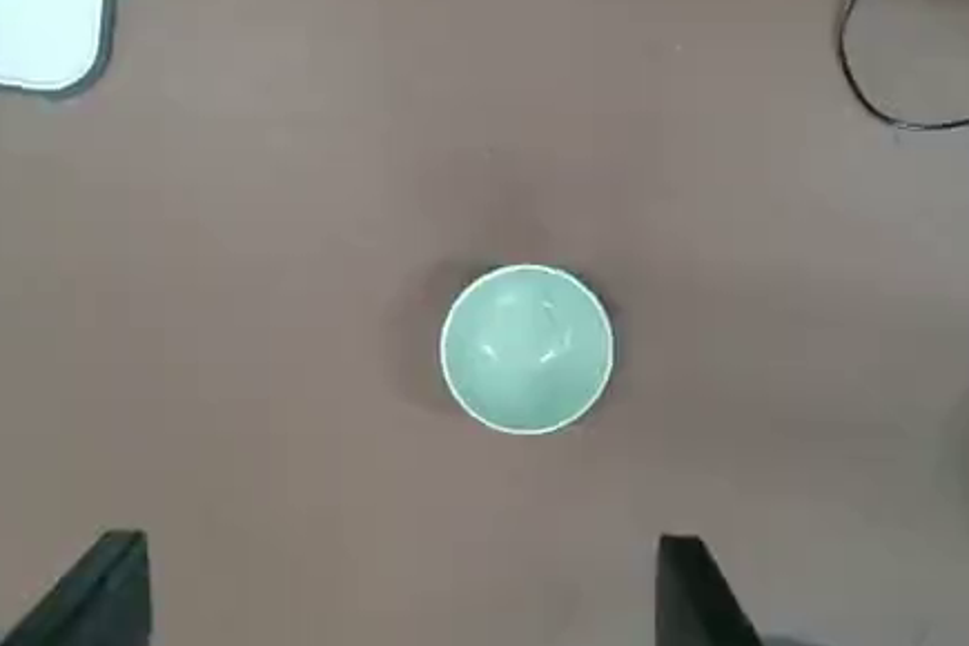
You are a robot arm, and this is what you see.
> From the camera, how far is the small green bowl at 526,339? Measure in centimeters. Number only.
64.3
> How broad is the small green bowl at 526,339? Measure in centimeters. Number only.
12.2
